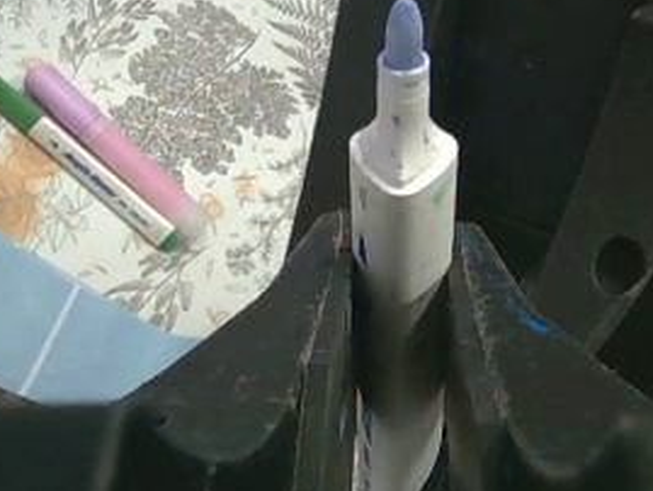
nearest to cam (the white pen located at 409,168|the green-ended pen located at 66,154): The white pen.
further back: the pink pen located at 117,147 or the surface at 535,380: The pink pen located at 117,147.
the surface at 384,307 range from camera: 4.9 inches.
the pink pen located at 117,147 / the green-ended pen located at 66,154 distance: 1.0 inches.
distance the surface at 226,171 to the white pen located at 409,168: 17.7 inches.
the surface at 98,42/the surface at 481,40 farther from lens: The surface at 98,42.
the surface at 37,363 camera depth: 17.1 inches.
